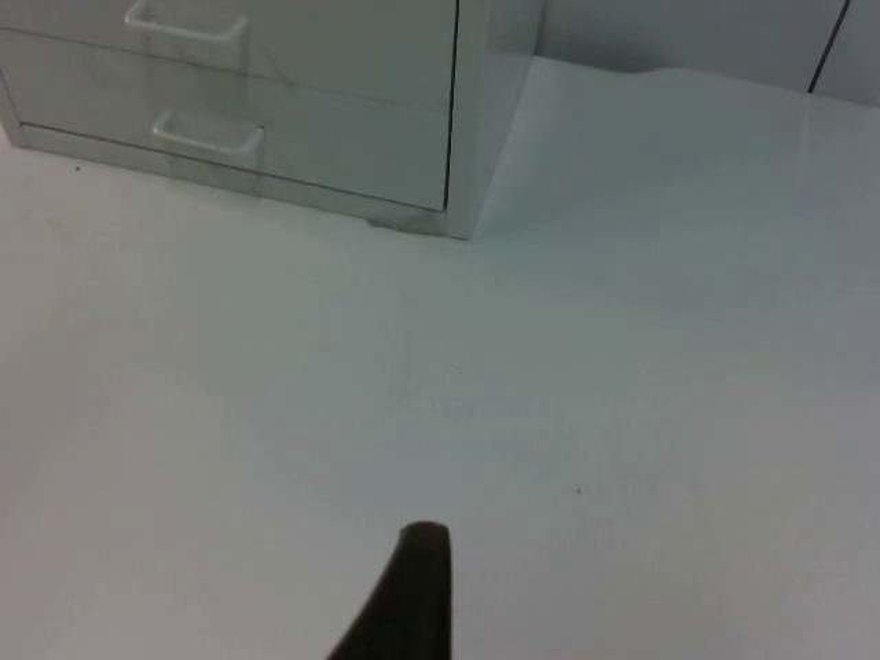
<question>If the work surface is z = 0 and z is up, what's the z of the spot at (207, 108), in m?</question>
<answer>about 0.069 m</answer>
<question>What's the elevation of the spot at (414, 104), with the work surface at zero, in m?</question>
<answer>about 0.100 m</answer>
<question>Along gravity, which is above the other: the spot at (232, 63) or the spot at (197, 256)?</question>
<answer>the spot at (232, 63)</answer>
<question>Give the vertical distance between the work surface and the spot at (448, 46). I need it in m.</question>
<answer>about 0.141 m</answer>
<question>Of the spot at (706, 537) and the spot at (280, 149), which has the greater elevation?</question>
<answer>the spot at (280, 149)</answer>
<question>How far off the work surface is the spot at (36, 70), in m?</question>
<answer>about 0.073 m</answer>
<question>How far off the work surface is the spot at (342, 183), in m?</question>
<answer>about 0.029 m</answer>
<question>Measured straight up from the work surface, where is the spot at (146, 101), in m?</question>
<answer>about 0.065 m</answer>
